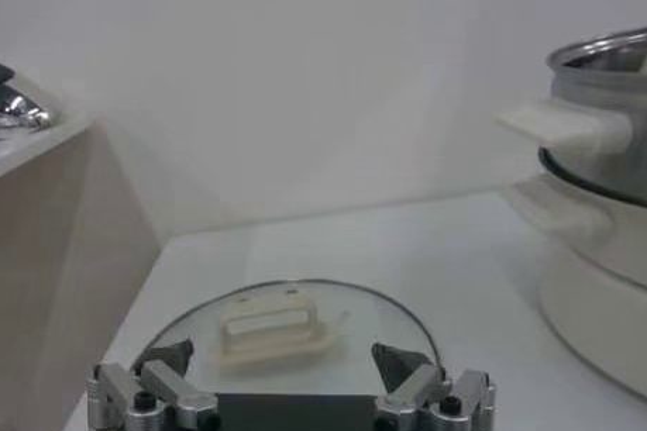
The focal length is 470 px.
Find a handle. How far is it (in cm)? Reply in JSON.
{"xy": [572, 127], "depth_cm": 27.2}
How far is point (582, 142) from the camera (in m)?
0.268
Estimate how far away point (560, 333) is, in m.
0.378
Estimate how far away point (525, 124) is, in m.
0.301
